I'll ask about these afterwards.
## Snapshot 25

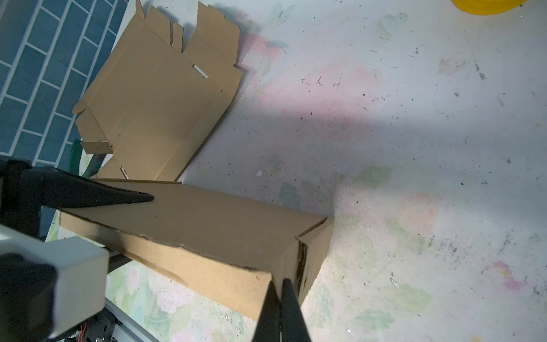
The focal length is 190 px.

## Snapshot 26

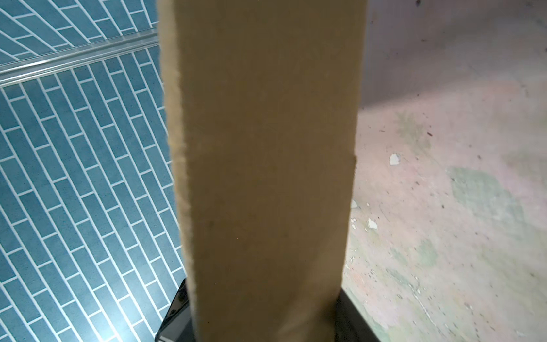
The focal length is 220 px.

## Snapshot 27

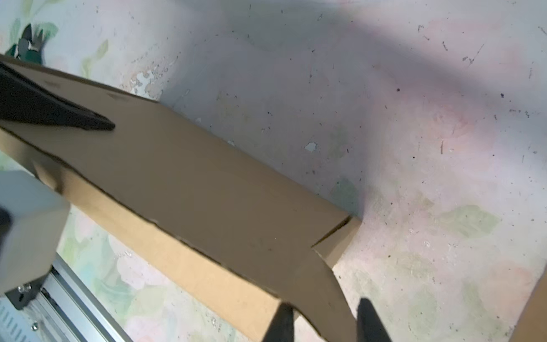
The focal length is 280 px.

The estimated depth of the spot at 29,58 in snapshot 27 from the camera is 47.1 cm.
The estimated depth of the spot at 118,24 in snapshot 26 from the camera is 58.6 cm.
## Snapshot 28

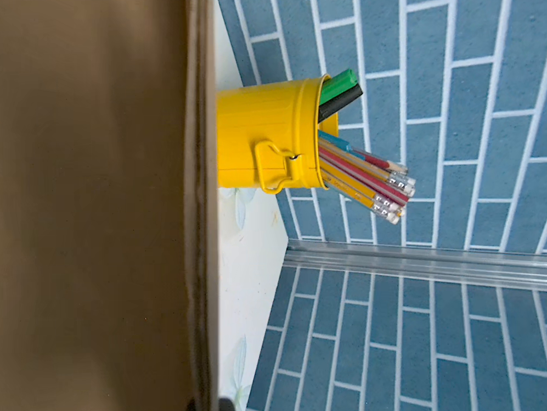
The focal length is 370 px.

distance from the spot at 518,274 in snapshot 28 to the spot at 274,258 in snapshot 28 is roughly 34.0 cm
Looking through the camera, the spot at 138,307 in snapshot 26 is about 70.8 cm away.
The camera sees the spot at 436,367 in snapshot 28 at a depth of 55.3 cm.
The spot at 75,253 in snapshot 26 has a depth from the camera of 64.6 cm.
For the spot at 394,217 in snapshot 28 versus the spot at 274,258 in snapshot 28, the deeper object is the spot at 274,258 in snapshot 28.
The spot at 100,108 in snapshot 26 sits 64.7 cm from the camera.
